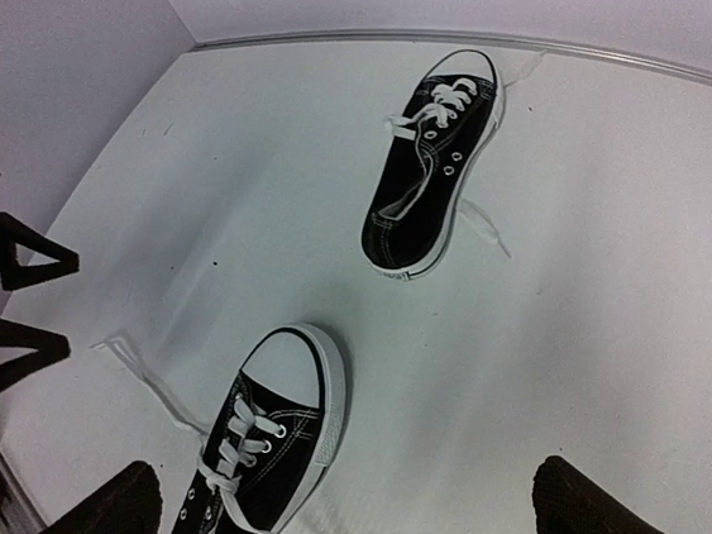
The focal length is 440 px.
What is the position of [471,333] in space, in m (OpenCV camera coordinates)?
(0.083, 0.048, 0.304)

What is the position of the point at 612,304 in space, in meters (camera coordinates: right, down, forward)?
(0.185, 0.027, 0.277)

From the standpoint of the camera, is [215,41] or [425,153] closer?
[425,153]

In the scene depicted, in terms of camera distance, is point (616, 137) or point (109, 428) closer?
point (616, 137)

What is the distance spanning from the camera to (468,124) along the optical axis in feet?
1.161

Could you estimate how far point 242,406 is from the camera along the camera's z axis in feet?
0.929

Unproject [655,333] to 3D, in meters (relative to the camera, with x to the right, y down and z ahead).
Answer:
(0.212, 0.047, 0.256)

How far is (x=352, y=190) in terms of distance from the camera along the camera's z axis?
1.323ft

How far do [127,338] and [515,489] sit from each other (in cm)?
38.7

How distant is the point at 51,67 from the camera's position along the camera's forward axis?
0.529 m

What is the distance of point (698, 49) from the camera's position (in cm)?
34.1

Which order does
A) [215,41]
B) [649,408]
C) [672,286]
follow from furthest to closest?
[215,41], [672,286], [649,408]

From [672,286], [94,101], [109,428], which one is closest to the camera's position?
[672,286]

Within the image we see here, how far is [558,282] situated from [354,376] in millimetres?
167

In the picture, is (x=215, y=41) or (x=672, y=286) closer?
(x=672, y=286)

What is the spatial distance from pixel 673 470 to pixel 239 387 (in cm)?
30.8

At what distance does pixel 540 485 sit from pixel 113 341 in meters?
0.448

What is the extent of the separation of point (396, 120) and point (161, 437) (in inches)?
13.94

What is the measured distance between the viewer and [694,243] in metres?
0.271

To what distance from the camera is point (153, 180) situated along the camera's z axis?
52.7cm

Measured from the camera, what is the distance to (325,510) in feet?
0.904

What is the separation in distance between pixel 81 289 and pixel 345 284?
36.0 centimetres

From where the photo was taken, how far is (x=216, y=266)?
41.4cm
